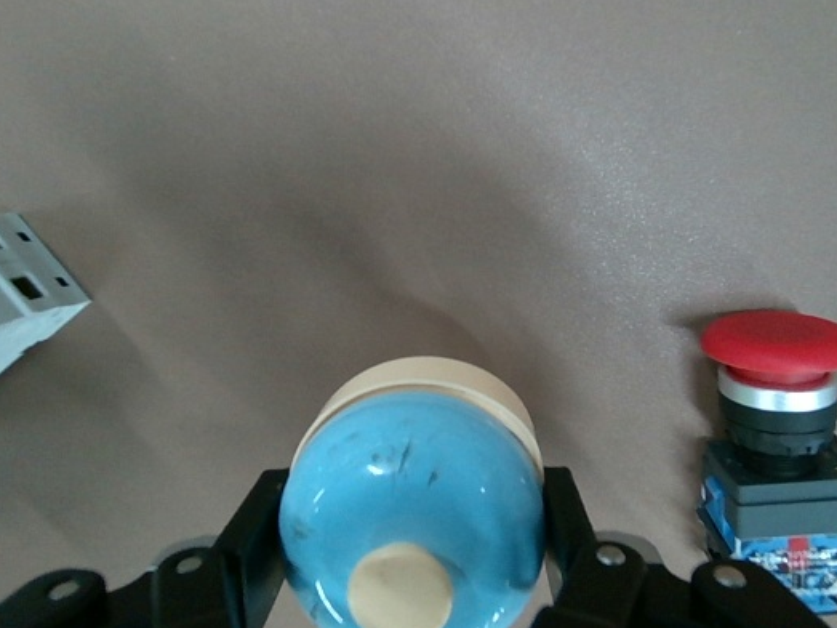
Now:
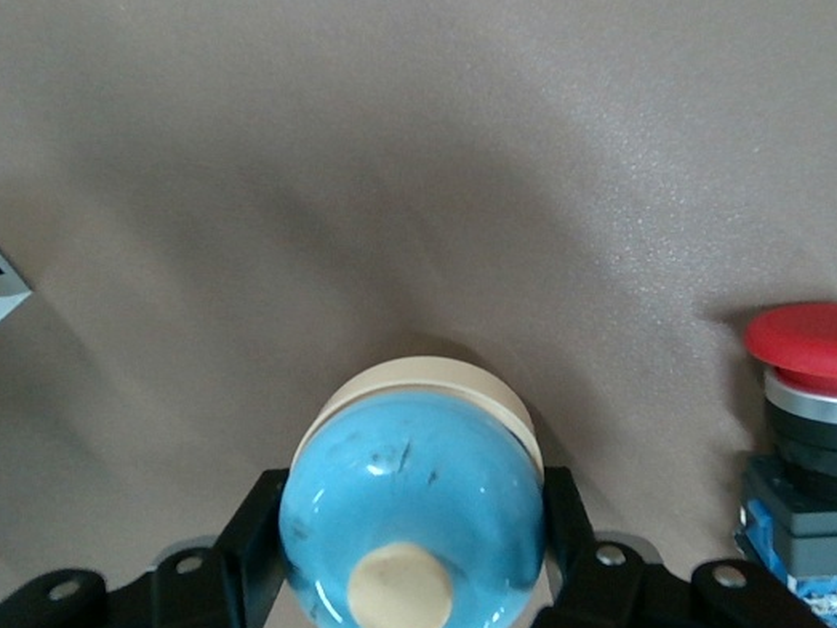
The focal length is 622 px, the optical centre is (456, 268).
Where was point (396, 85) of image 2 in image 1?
[406, 125]
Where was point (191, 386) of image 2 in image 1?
[228, 383]
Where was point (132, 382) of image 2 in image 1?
[176, 379]
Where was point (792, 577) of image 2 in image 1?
[738, 539]
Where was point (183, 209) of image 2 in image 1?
[223, 229]
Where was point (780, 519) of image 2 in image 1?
[728, 491]
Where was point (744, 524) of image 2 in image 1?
[704, 499]
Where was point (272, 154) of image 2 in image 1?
[301, 183]
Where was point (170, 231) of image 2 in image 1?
[212, 249]
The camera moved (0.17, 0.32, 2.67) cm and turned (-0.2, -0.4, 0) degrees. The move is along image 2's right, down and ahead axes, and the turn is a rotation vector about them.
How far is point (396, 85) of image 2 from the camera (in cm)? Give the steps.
Match in image 1: (406, 125)
Lens distortion: small
Corrected for the turn = (406, 125) rotated by (0.2, 0.4, 0) degrees = (410, 123)
Parallax in y = 123 - 85 = 38 px
Pixels from centre = 123 - 268 = -145 px
Depth = (focal length · move down - pixels from centre · move ahead) / parallax = (622 · 0.32 - (-145) · 2.67) / 38 = (199.04 - (-387.15)) / 38 = 586.19 / 38 = 15.4 cm
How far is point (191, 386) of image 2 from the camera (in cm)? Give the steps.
Match in image 1: (228, 383)
Lens distortion: small
Corrected for the turn = (228, 383) rotated by (0.2, 0.4, 0) degrees = (233, 380)
Parallax in x = 233 - 191 = 42 px
Pixels from centre = 233 - 456 = -223 px
Depth = (focal length · move right - pixels from centre · move ahead) / parallax = (622 · 0.17 - (-223) · 2.67) / 42 = (105.74 - (-595.41)) / 42 = 701.15 / 42 = 16.7 cm
